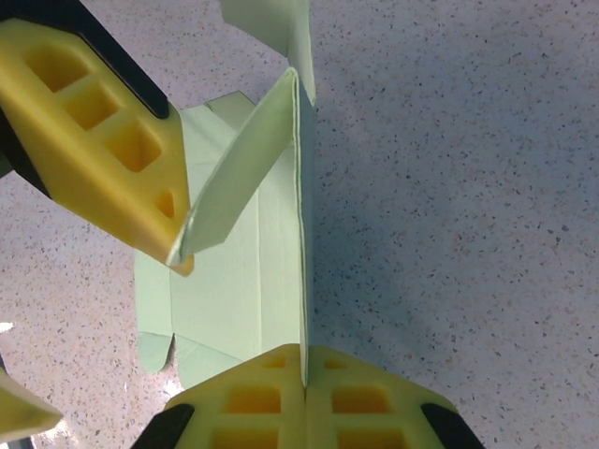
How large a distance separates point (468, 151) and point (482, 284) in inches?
3.93

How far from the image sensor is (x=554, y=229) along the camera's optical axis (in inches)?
9.72

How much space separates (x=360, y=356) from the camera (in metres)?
0.26

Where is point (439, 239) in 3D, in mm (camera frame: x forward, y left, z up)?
(267, -101, -9)

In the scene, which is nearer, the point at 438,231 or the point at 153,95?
the point at 153,95

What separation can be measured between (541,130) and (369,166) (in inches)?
4.95

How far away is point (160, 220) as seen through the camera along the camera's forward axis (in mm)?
82

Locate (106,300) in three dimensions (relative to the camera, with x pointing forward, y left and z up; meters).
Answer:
(0.334, 0.179, -0.067)

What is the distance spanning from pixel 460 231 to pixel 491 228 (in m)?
0.02

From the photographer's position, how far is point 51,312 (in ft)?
1.14

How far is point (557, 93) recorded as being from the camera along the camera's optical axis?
266 millimetres

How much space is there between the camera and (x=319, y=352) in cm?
8.7

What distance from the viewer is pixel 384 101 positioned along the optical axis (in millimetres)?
303

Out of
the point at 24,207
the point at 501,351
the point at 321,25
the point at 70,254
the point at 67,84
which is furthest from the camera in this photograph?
the point at 24,207

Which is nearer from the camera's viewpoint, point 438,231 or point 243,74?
point 438,231

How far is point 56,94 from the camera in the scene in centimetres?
7.7

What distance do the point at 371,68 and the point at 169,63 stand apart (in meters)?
0.21
